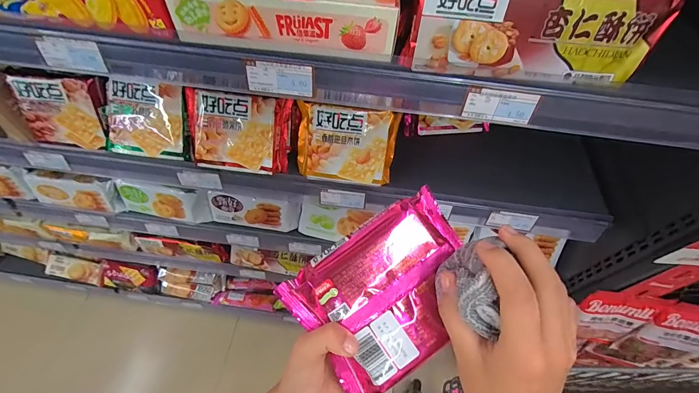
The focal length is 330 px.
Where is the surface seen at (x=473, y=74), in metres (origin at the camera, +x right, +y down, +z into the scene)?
(0.130, -0.129, 0.343)

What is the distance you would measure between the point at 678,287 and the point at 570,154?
0.26m

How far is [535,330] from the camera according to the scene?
0.18 meters

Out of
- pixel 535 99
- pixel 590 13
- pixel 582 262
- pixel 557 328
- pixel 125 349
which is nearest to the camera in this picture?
pixel 557 328

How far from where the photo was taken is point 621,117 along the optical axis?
0.35 m

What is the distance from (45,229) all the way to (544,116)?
1144 mm

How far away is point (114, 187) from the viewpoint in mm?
683

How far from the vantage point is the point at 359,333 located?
253 millimetres

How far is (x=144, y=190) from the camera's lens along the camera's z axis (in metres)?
0.68

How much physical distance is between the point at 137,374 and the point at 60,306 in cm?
39.9

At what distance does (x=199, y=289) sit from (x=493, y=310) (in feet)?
3.44

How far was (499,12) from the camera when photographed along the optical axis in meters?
0.30

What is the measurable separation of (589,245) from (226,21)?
0.71 metres

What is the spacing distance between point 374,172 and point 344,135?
7.6 cm

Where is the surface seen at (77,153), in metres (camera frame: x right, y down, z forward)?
(-0.454, -0.071, 0.542)

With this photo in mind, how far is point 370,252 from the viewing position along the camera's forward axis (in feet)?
0.85

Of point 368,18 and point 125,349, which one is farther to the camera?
point 125,349

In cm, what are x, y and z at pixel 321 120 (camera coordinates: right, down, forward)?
(-4.2, -11.2, 48.2)

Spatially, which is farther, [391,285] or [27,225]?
[27,225]

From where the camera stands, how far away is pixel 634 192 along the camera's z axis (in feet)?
1.68

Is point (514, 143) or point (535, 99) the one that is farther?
point (514, 143)

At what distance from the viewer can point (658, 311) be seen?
0.57 m

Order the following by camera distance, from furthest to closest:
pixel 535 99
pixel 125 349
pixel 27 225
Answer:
pixel 125 349
pixel 27 225
pixel 535 99
